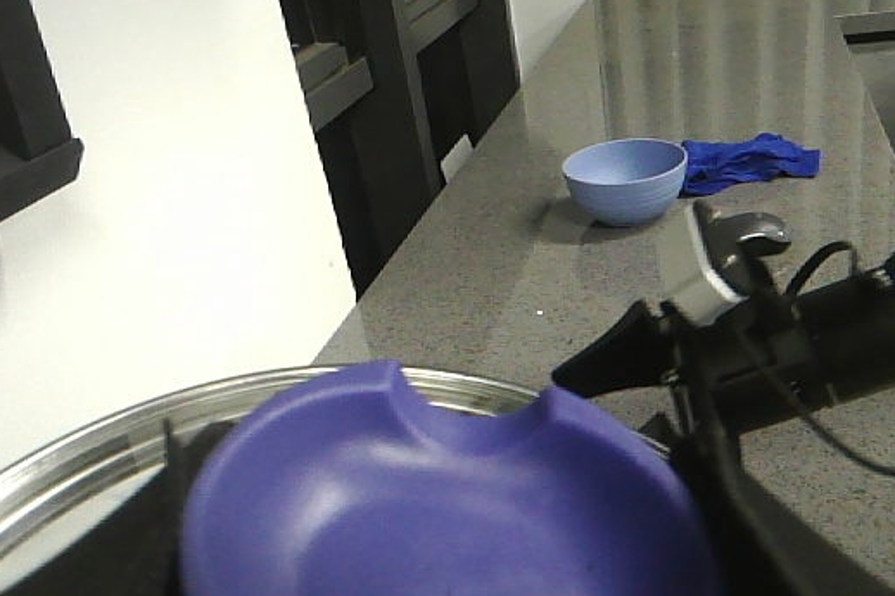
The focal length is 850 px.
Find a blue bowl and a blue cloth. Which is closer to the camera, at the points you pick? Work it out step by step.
Blue bowl: pixel (622, 196), depth ≈ 95.2 cm
Blue cloth: pixel (768, 156), depth ≈ 105.4 cm
Depths: 95.2 < 105.4
Answer: blue bowl
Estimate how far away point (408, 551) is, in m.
0.088
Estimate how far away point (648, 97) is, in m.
1.459
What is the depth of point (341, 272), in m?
0.911
